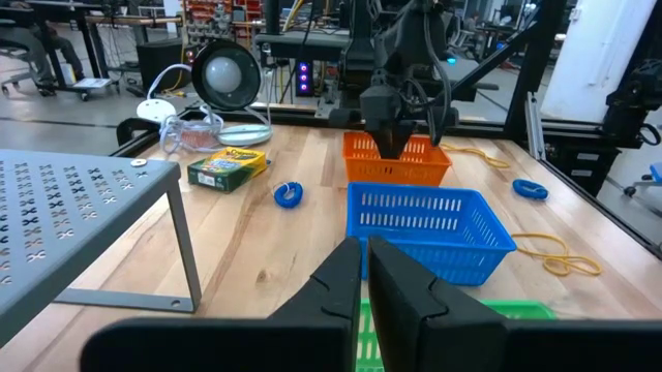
Q1. Can you tell me the distance from the gripper's fingers to the yellow-green crayon box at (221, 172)? Tell me briefly.
A1. My estimate: 15.5 inches.

Q2. Which side would I find the green plastic tray at (515, 309) on relative to my fingers, left or right? Answer in a sentence.
A2. I'd say right.

Q3. Approach-axis distance from fingertips to the green plastic tray at (515, 309), please. Tell me briefly.
A3. 3.8 inches in the pointing direction.

Q4. Is the orange basket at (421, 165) less than 9.9 inches away from the gripper tips or not? Return a boolean.
A4. False

Q5. In the hand cam, gripper up or down to aim squarely at the green plastic tray at (515, 309)? Answer in a sentence.
A5. Camera frame says down.

